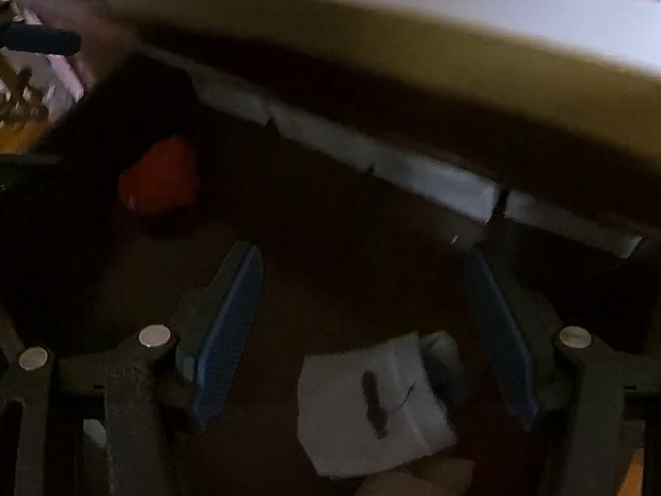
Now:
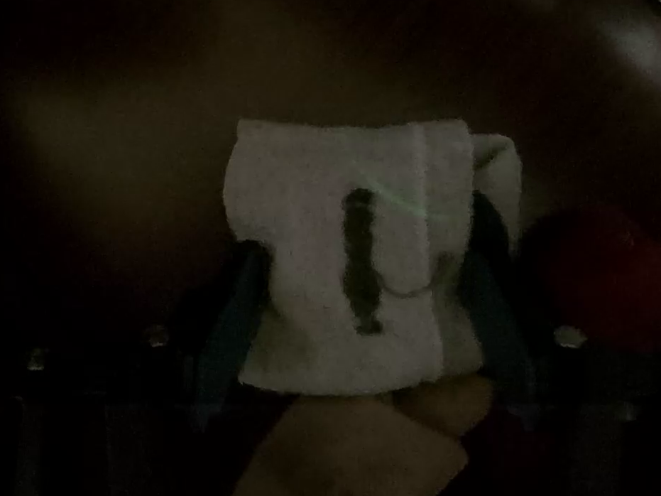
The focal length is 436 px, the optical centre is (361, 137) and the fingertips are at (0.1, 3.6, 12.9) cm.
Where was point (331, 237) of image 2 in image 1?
[358, 397]
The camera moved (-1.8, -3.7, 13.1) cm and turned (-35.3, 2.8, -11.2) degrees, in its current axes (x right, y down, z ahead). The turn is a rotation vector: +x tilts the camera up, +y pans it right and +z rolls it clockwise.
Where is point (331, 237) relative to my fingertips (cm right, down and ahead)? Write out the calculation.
In image 1: (358, 397)
Lens distortion: too large to triangulate
Estimated depth ≈ 11.0 cm
Right of the camera = (x - centre x) * depth / focal length = (331 - 361) * 11.0 / 436 = -0.8 cm
Down from the camera = (y - centre y) * depth / focal length = (237 - 137) * 11.0 / 436 = 2.5 cm
From the fingertips = (right, down, depth) - fingertips = (-0.8, 2.5, 11.0) - (0.1, 3.6, 12.9) = (-0.9, -1.1, -1.9) cm
Between the fingers? maybe
